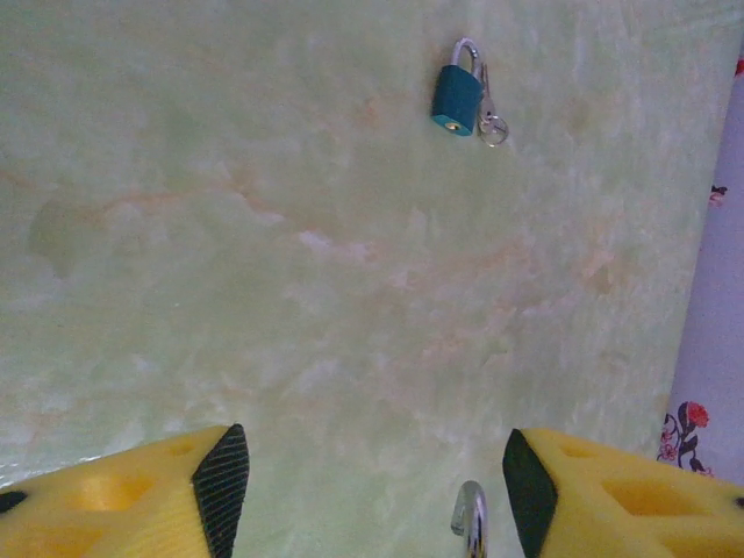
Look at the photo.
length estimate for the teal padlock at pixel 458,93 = 0.046 m
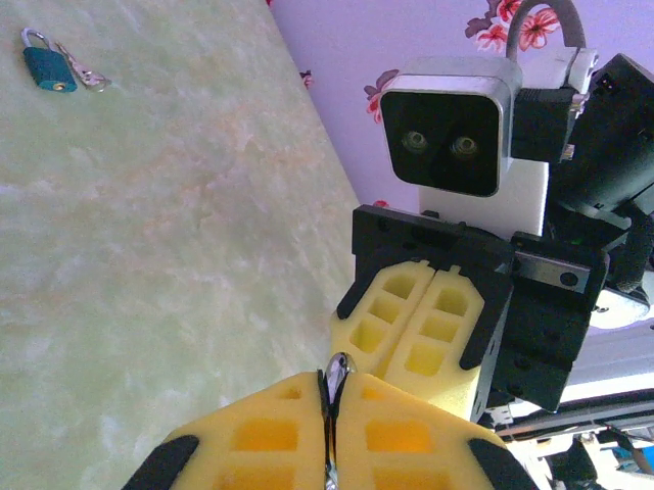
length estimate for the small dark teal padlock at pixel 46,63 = 0.047 m
